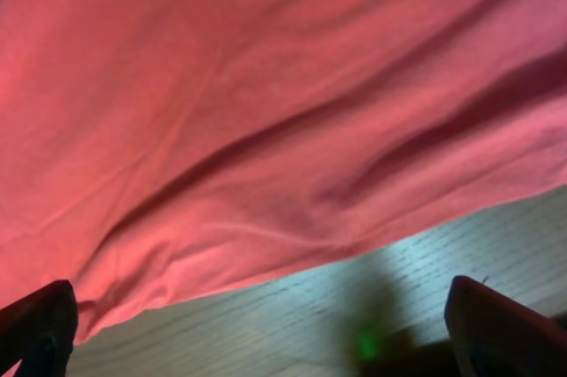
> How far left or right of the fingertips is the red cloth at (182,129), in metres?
Close to 0.046 m to the left.
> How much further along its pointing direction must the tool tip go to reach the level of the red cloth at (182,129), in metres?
That'd be 0.146 m.
